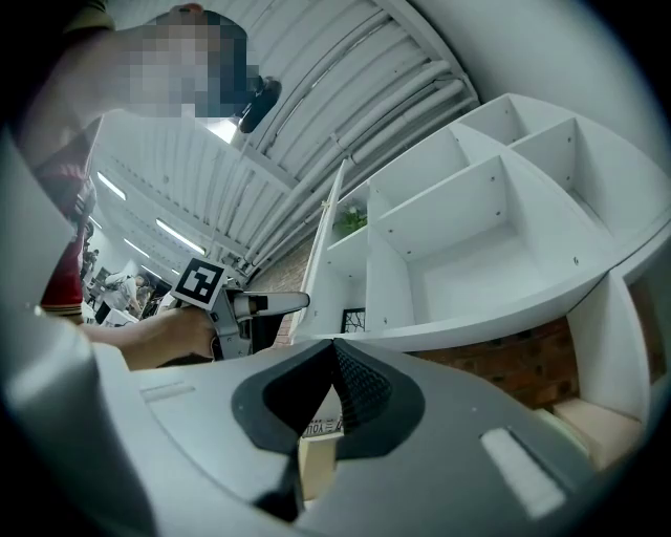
Order the spot at pixel (241, 137) and the spot at pixel (479, 315) by distance to the camera: which is closest?
=> The spot at pixel (479, 315)
Is the camera closer to the spot at pixel (289, 264) than to the spot at pixel (297, 128)?
=> No
Would you say the spot at pixel (339, 254) is behind the spot at pixel (241, 267), depth-wise, from the camera's view?
=> No
If I drew a straight line from the spot at pixel (241, 137) to the spot at pixel (241, 267), how long would it be? (in m)
=> 2.24 m
Please tell me the depth of the spot at pixel (374, 125) as seen from the camera. (in m)
=> 1.04 m
How far is the spot at pixel (339, 254) from the spot at pixel (297, 128)? (in m)
=> 1.47 m
